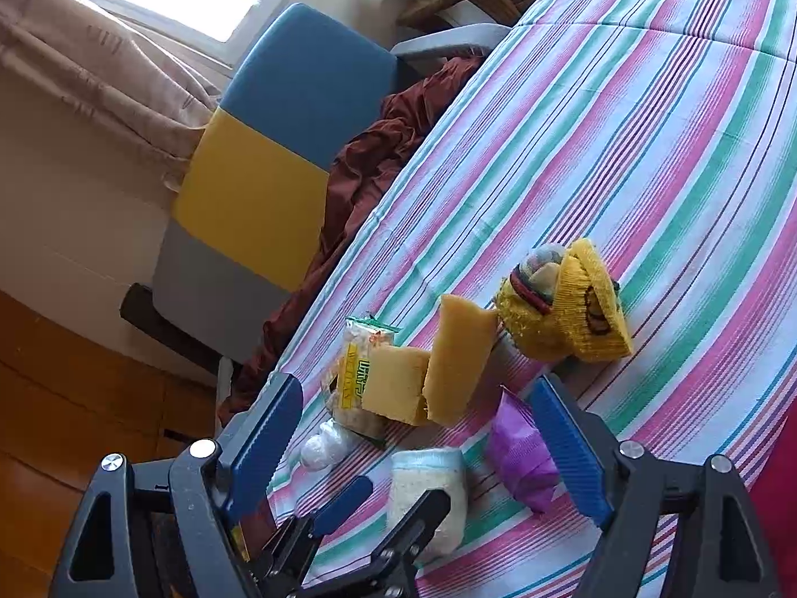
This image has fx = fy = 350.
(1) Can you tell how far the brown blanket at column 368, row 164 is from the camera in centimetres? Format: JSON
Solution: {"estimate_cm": 60.0}
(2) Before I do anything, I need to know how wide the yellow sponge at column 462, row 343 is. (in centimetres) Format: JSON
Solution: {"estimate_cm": 3.0}
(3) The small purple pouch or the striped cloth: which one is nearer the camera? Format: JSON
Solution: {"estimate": "small purple pouch"}
